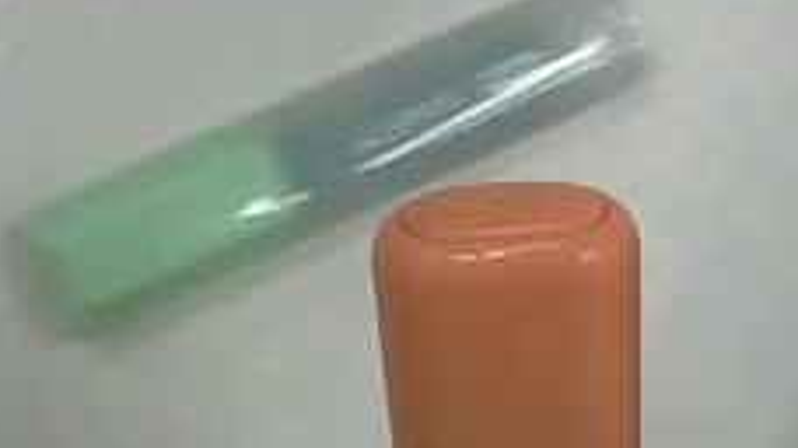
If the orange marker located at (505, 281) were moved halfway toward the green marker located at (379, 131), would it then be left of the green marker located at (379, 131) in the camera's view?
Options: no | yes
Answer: no
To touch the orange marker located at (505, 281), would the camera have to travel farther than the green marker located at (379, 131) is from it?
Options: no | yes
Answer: no
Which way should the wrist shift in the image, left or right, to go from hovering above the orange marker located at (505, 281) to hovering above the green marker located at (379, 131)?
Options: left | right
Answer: left
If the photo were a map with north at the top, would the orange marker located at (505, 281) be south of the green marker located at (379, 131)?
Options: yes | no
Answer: yes
